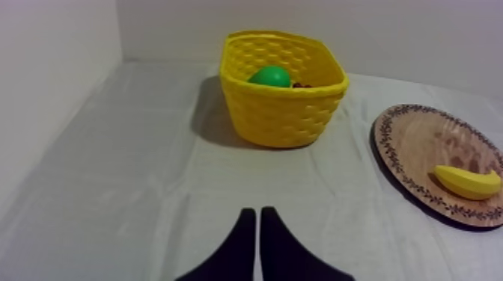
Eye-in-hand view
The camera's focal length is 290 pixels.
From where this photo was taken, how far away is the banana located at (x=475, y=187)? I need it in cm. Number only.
33.9
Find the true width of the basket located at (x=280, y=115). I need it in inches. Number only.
6.4
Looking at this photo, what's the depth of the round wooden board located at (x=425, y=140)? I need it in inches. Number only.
18.2
